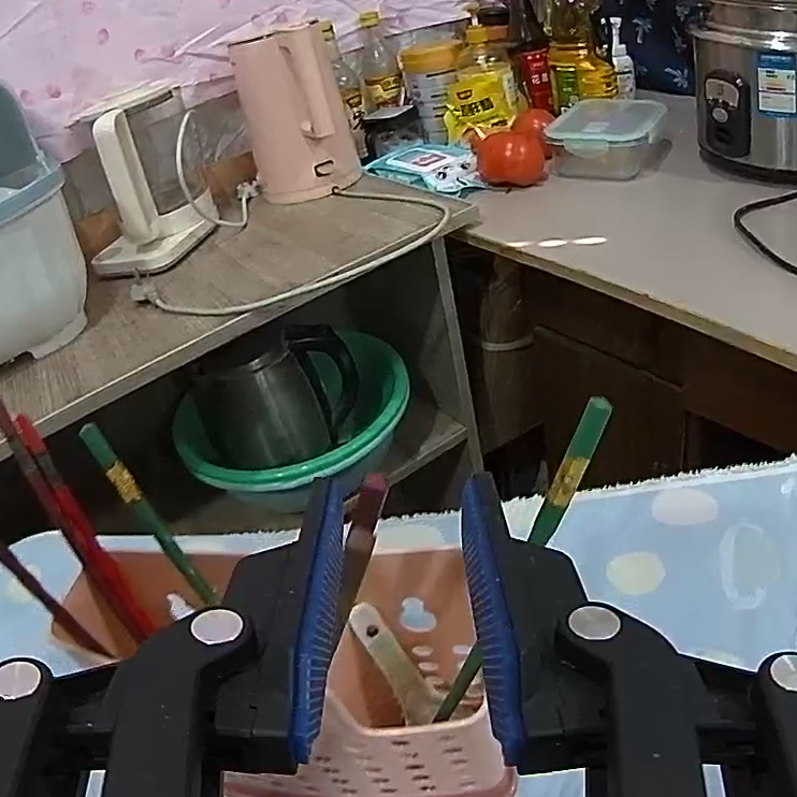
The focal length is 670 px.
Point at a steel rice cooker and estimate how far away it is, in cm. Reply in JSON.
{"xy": [780, 37], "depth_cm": 62.9}
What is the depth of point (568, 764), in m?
0.07
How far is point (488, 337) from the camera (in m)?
0.99
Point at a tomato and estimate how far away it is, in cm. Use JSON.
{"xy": [511, 158], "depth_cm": 85.1}
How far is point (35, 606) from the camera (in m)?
0.42
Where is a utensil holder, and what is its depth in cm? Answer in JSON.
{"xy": [374, 765], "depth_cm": 24.2}
